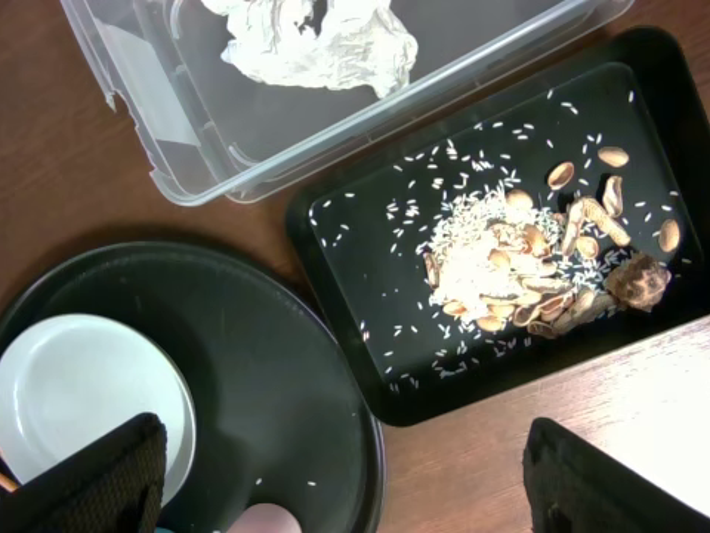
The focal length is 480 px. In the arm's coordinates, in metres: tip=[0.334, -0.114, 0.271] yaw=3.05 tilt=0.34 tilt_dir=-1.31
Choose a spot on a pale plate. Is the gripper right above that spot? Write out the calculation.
Pale plate: at (85, 375)
Spot straight below the gripper: (389, 273)
Offset right in the picture ≈ -0.262 m
Offset up in the picture ≈ -0.093 m
Picture right, in the arm's axes = (cos(yaw), sin(yaw)) = (cos(3.05), sin(3.05)) = (-0.996, 0.091)
Picture up, in the arm's axes = (-sin(yaw), cos(yaw)) = (-0.091, -0.996)
Move = offset right * picture right + offset up * picture up = -0.262 * (-0.996, 0.091) + (-0.093) * (-0.091, -0.996) = (0.269, 0.069) m
Goal = tip + move = (0.334, -0.114) + (0.269, 0.069) = (0.603, -0.045) m
Length of the move = sqrt(0.269^2 + 0.069^2) = 0.278 m
Lined up (within 0.02 m)? 0.278 >= 0.02, so no
